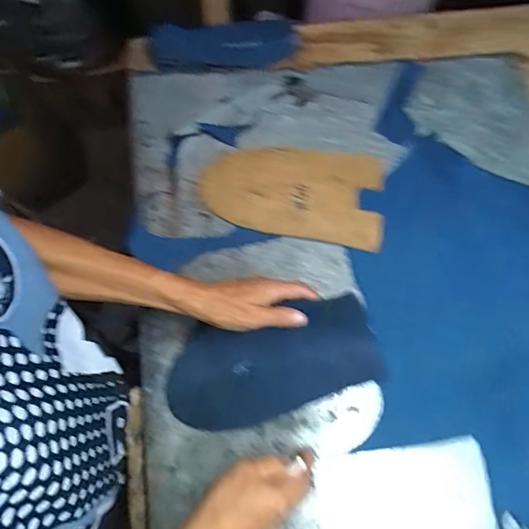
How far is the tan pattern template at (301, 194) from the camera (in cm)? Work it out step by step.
Endpoints: (196, 182), (381, 215)
Actual size ≈ 26.5 cm
Size in the image = √((381 - 196)² + (215 - 182)²) = 188 px
Focal length ≈ 450 px
Depth = focal length · actual size / size in the image = 450 · 26.5 / 188 = 63.4 cm
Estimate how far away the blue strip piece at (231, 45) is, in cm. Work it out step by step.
Endpoints: (150, 49), (296, 42)
Actual size ≈ 23.0 cm
Size in the image = √((296 - 150)² + (49 - 42)²) = 146 px
Depth = focal length · actual size / size in the image = 450 · 23.0 / 146 = 70.9 cm
